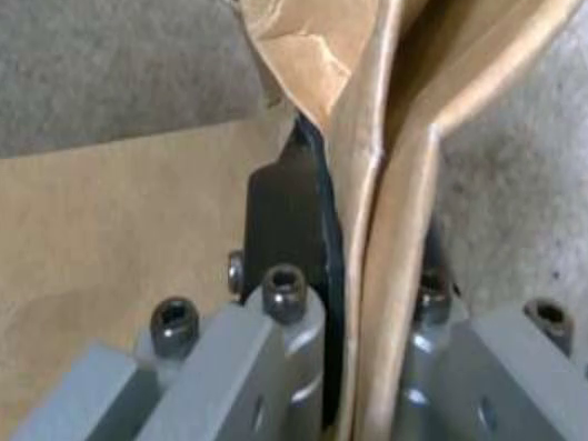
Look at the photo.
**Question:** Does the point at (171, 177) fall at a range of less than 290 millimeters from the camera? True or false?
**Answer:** true

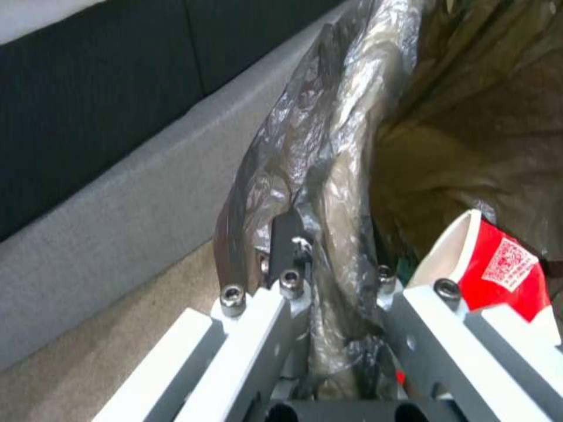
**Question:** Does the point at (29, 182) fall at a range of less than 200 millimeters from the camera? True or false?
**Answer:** false

